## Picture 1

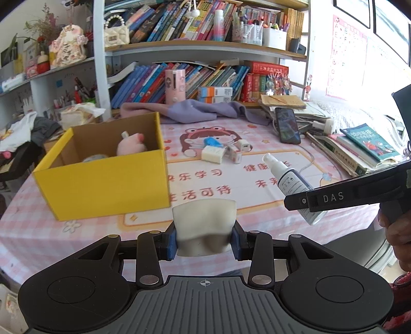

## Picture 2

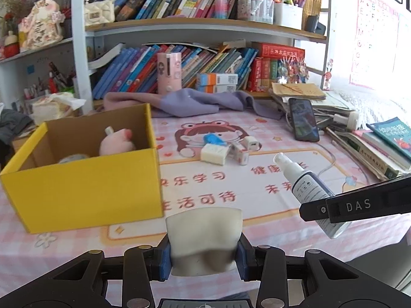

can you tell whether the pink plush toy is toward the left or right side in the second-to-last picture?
left

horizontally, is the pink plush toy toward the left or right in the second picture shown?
left

